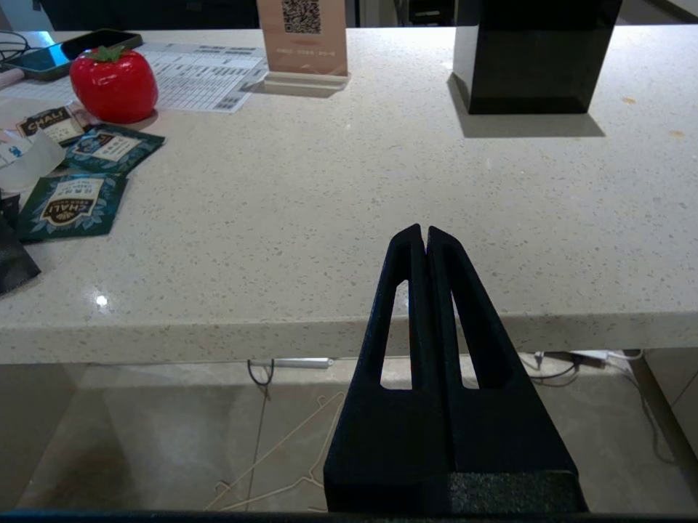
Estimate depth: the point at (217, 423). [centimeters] 123.1 centimeters
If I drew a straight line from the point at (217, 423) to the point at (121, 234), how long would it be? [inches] 37.6 inches
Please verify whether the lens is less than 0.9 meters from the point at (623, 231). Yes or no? yes
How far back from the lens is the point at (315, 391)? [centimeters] 127.5 centimeters
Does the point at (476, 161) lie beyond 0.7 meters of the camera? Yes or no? no
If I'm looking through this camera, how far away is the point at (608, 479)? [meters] 1.052 meters
